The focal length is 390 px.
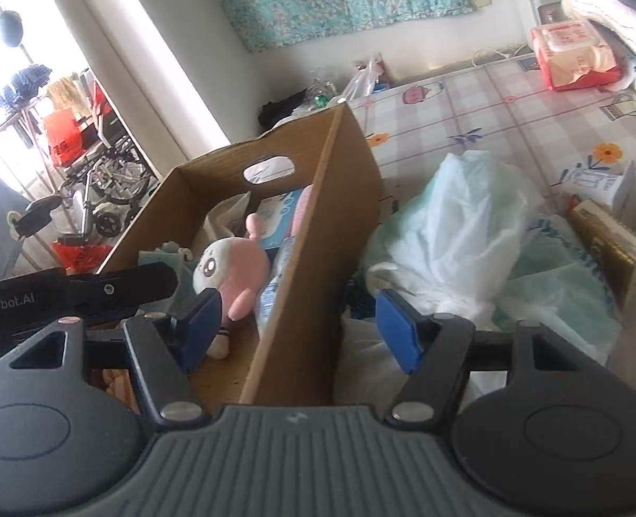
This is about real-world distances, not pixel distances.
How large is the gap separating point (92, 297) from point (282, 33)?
1.985 metres

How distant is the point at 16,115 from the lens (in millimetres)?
1875

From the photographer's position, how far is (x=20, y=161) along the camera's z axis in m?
1.996

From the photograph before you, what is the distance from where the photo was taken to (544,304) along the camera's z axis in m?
0.194

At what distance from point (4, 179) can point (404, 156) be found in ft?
8.292

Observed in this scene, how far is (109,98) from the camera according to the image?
4.852ft

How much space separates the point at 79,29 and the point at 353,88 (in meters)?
1.296

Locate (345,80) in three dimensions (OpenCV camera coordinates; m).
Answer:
(0.153, -0.945, 1.958)

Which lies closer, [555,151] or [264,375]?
[264,375]

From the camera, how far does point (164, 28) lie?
4.546ft

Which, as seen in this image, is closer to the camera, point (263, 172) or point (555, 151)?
point (555, 151)

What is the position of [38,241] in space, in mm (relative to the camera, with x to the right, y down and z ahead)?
(-1769, -51, 2049)

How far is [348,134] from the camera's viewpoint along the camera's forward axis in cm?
41.9

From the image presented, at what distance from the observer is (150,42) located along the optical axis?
1.401 meters

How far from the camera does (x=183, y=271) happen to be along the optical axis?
464mm

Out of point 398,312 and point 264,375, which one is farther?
point 264,375

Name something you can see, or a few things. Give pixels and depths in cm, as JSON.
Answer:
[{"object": "red tissue pack", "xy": [576, 52], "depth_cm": 39.3}, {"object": "small carton", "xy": [607, 189], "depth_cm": 24.2}, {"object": "cardboard box", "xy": [334, 178], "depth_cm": 36.1}]

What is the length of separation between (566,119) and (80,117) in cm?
247.0
